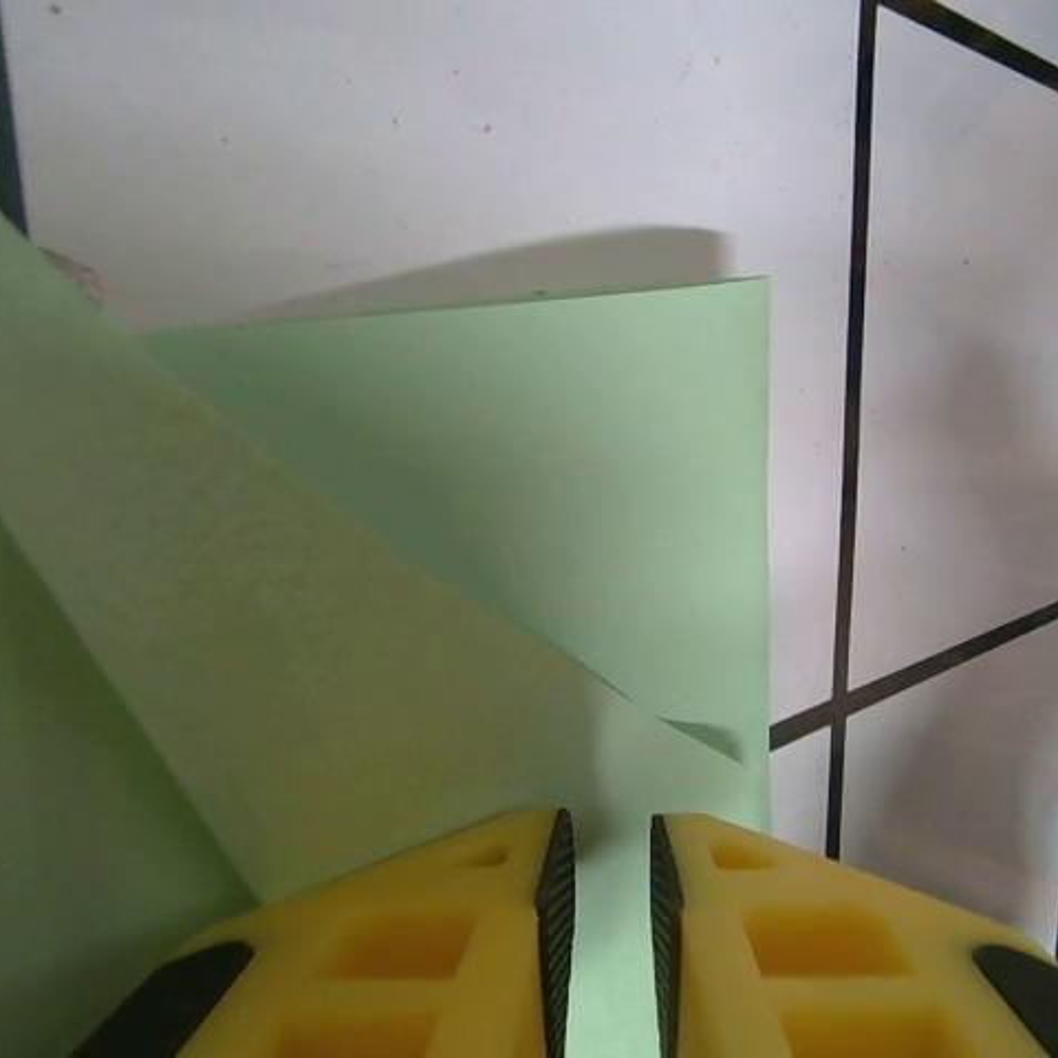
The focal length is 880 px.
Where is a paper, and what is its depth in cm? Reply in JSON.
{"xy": [340, 710], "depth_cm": 7.5}
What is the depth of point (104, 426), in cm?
6.2
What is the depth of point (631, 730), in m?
0.099
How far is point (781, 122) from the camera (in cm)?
10.6
